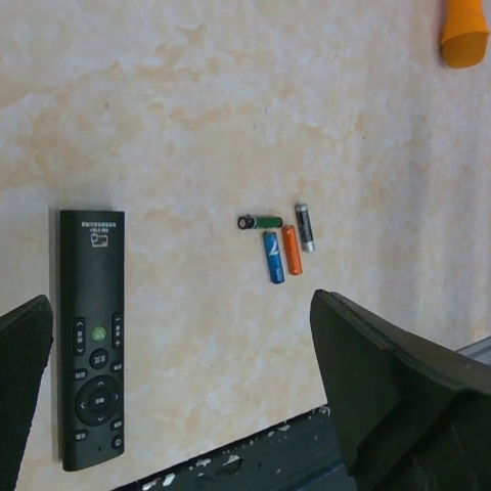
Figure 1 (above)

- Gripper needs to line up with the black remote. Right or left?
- Left
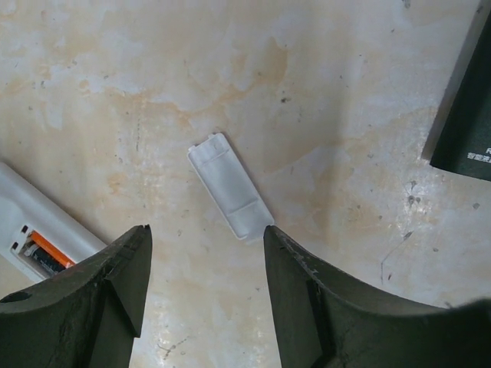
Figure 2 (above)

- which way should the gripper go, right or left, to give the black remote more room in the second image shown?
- Left
